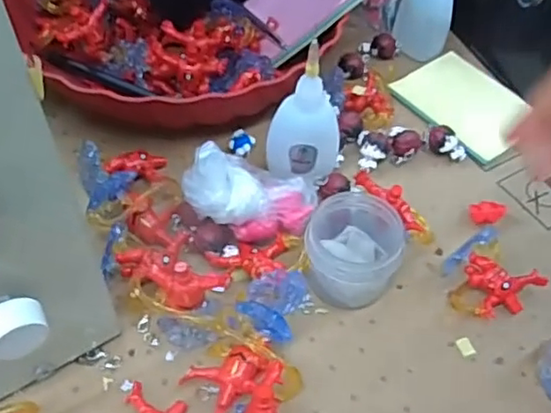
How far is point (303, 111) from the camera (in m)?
0.360
